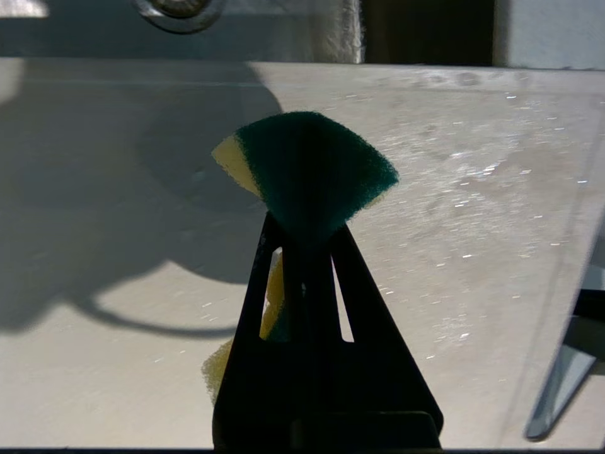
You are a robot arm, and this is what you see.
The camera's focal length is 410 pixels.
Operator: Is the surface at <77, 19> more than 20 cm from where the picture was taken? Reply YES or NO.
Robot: YES.
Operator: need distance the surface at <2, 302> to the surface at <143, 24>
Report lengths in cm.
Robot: About 35.6 cm.
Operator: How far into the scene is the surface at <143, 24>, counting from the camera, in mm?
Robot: About 465 mm.
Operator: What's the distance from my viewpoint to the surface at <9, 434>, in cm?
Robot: About 28.0 cm.
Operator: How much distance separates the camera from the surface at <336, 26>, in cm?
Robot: About 58.9 cm.
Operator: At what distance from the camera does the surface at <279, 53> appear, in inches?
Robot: About 22.0 in.
